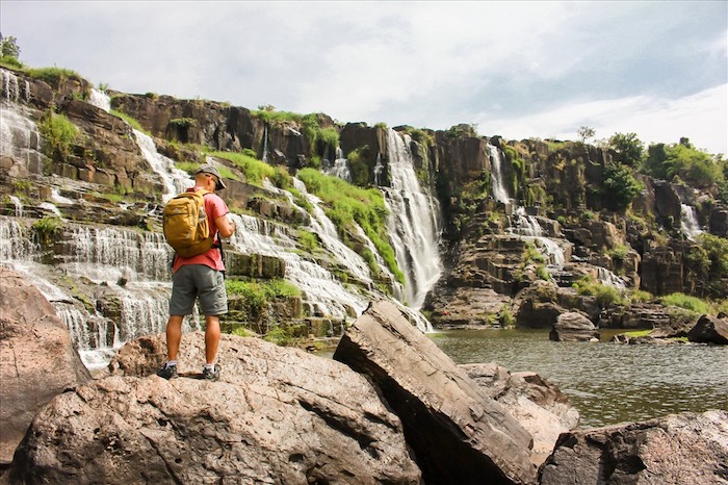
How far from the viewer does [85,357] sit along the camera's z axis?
13.0m

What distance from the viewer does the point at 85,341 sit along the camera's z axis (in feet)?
44.1

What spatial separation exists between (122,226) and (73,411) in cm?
1576

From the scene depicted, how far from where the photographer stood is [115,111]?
35.1 m

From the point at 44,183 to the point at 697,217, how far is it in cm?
6171

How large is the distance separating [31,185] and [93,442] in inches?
734

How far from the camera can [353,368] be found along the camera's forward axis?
221 inches

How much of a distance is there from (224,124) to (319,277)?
2324 cm

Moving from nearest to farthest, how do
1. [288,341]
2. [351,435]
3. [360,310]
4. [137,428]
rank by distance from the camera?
[137,428] < [351,435] < [288,341] < [360,310]

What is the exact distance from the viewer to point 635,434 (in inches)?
190

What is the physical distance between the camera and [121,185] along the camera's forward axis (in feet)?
78.0

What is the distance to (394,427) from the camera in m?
5.11

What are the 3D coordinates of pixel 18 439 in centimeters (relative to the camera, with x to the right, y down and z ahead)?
(-285, 163, 458)

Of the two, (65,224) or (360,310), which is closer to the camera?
(65,224)

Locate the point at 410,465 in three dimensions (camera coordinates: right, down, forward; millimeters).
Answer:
(415, 1998, 4969)

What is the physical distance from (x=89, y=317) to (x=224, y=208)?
10400 mm

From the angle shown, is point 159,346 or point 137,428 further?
point 159,346

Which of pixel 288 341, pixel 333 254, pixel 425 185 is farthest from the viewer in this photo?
pixel 425 185

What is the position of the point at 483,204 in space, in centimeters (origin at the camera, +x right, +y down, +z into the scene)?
(954, -304, 4444)

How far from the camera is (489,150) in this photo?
49.5 metres

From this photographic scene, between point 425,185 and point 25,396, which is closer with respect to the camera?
point 25,396

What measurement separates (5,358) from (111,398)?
1.37 m

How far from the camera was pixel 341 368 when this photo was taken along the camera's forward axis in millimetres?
5395
